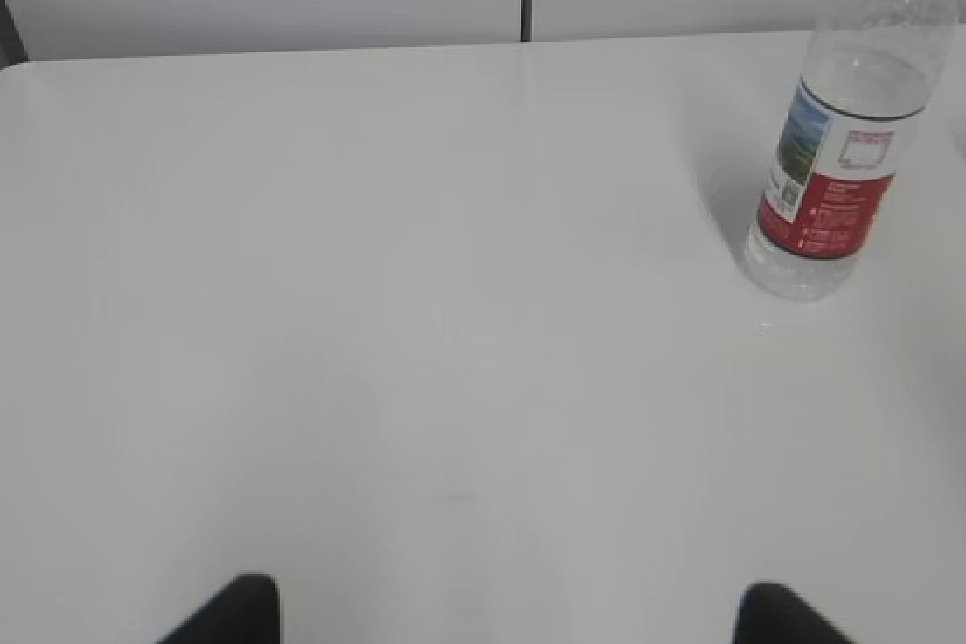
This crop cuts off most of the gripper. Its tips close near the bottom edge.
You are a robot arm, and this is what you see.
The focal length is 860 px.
Please report the up or down distance, in the wrist camera image, between the gripper's pointing line and the bottle at <877, 53>. Use inches.
Answer:
2.9 inches up
Estimate how much forward motion is left before the fingertips come level with the bottle at <877, 53>. Use inches.
Answer:
12.2 inches
Lateral offset, tool tip to the bottle at <877, 53> (inches)?
Answer:
6.4 inches to the right
